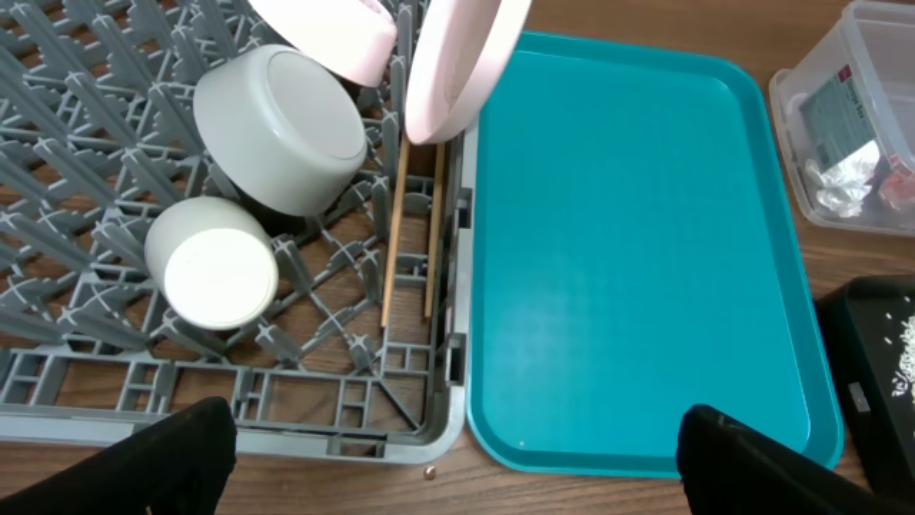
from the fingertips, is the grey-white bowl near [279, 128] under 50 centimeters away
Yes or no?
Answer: Yes
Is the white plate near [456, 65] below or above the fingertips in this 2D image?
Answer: Above
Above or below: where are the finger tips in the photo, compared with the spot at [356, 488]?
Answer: Above
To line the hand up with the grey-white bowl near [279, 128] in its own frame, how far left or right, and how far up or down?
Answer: Left 10.5 centimeters, then up 2.2 centimeters
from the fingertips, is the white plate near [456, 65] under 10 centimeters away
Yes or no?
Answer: No
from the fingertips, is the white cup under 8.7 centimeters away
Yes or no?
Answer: No
